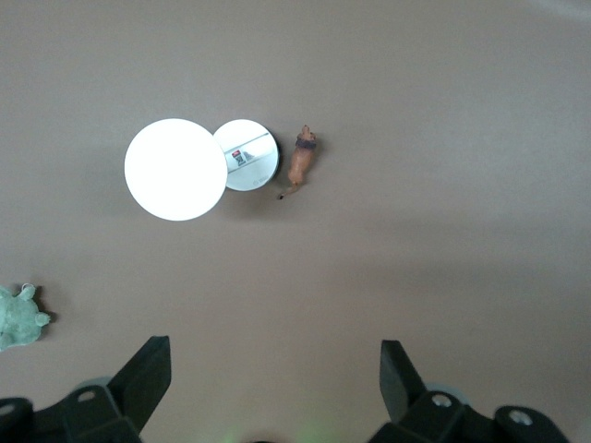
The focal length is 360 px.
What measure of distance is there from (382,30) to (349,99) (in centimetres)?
12.3

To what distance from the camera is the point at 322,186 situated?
0.634m

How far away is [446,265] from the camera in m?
0.652

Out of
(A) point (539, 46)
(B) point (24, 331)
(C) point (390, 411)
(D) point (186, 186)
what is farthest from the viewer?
(B) point (24, 331)

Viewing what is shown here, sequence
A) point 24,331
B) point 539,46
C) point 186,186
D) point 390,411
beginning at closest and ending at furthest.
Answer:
1. point 390,411
2. point 186,186
3. point 539,46
4. point 24,331

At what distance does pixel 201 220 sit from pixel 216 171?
0.248 m

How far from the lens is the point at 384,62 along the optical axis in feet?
1.977

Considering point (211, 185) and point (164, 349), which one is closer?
point (164, 349)

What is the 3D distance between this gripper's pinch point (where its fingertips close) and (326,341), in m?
0.538

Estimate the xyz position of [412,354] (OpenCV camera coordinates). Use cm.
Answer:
(21.6, 24.6, 67.7)

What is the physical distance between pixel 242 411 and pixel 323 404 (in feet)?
0.525

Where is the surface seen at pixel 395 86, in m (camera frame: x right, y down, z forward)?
(0.166, -0.238, 0.608)

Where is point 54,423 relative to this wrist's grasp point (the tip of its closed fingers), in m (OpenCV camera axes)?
(-0.058, -0.007, -0.065)

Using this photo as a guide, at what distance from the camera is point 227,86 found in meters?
0.610

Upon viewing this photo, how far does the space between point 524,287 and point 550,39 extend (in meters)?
0.431

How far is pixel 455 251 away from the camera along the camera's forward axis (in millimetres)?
648

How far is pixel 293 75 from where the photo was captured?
607 millimetres

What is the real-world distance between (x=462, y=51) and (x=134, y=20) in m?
0.554

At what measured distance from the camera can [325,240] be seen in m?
0.647

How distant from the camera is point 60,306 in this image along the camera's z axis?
673mm

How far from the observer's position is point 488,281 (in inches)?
25.81

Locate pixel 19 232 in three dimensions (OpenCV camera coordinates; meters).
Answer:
(-0.512, 0.012, 0.652)

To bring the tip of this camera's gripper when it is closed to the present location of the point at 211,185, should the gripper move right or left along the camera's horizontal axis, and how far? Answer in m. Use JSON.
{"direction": "left", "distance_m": 0.092}

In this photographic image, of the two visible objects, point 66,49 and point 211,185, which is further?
point 66,49

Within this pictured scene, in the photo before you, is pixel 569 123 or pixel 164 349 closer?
pixel 164 349

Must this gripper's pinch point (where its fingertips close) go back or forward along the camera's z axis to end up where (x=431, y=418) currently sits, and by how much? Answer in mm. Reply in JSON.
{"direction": "back", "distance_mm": 68}

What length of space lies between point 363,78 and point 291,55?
0.420ft
